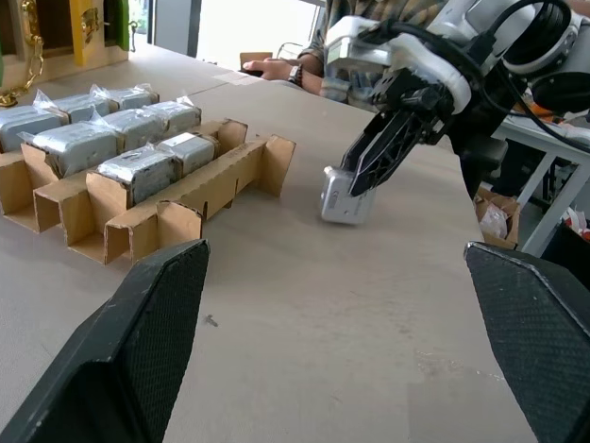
Say the depth of point x=429, y=411. (in centimeters)
=> 18
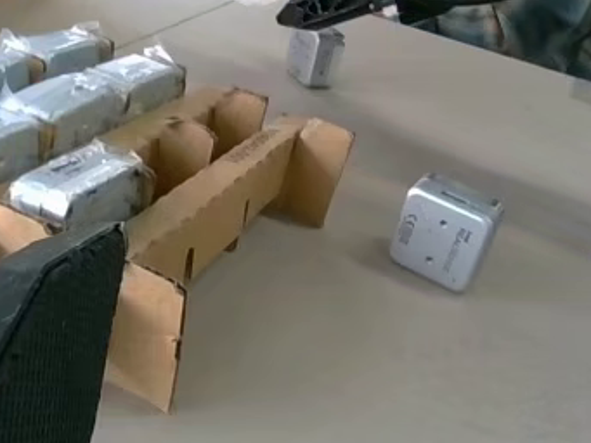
Say the depth of point x=413, y=101. (in centimeters)
=> 51
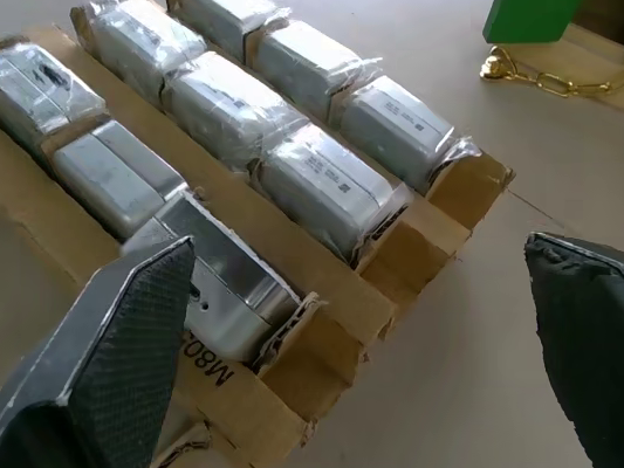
Say the depth of point x=396, y=197. (in centimeters)
=> 15
